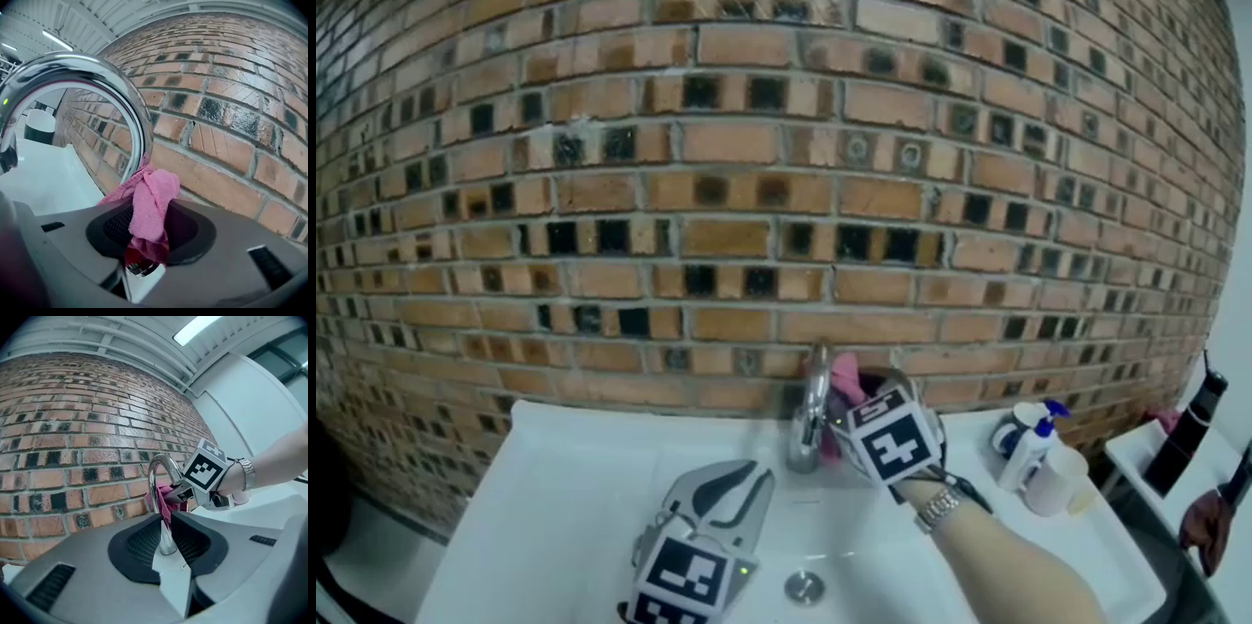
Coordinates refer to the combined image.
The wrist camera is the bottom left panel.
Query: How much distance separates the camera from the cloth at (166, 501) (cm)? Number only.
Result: 23.5
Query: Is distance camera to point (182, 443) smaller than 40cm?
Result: nope
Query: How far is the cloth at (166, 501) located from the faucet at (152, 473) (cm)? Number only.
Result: 8.4
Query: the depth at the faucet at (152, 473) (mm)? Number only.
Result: 236
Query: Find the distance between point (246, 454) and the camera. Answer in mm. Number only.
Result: 843
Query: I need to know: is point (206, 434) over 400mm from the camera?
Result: yep
